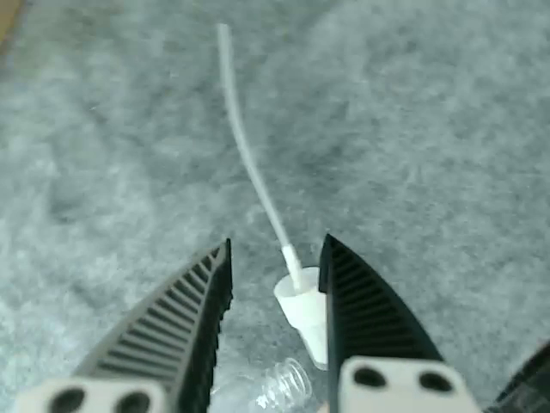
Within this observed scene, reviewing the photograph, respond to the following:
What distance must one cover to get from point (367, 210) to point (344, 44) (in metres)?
0.071

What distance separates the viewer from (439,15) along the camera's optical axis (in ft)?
0.518

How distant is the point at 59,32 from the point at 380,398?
20.0 cm

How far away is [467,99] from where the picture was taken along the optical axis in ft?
0.526

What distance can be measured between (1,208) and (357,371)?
0.645ft

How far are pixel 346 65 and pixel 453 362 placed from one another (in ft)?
0.458

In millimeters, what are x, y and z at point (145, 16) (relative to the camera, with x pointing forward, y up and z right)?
(174, 86, -58)

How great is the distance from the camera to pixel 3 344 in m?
0.205

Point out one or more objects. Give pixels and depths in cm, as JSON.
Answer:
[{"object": "long thin dip tube", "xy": [253, 172], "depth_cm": 17.6}]

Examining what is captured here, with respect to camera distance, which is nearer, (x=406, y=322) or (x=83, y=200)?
(x=406, y=322)

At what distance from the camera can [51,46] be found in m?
0.182

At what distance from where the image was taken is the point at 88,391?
7.1 cm

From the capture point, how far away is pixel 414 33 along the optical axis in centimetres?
16.0

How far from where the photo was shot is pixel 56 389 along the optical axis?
0.232 feet

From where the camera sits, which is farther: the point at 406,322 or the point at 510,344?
the point at 510,344

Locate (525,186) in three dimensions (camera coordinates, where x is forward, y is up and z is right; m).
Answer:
(0.162, 0.009, 0.104)

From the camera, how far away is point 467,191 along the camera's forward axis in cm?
16.5
